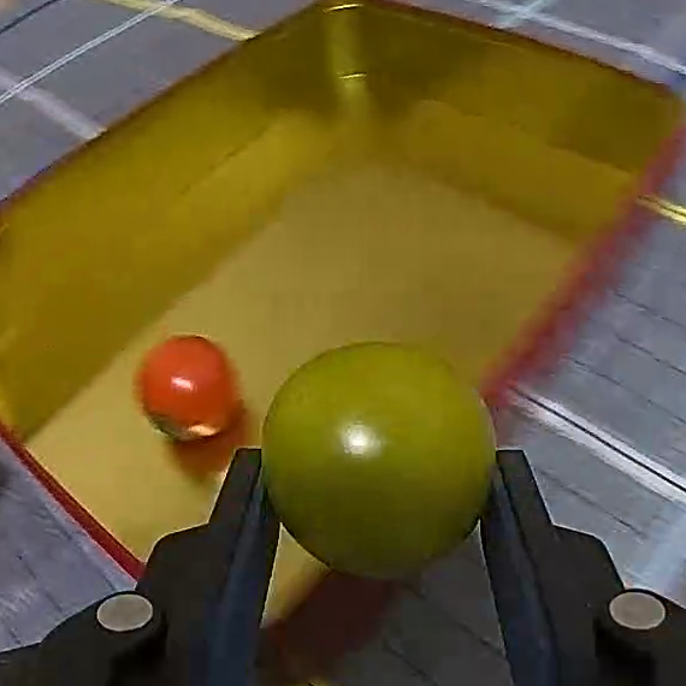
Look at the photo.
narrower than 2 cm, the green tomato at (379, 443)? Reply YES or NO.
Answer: NO.
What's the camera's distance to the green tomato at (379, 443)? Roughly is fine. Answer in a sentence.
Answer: The camera is separated from the green tomato at (379, 443) by 10 cm.
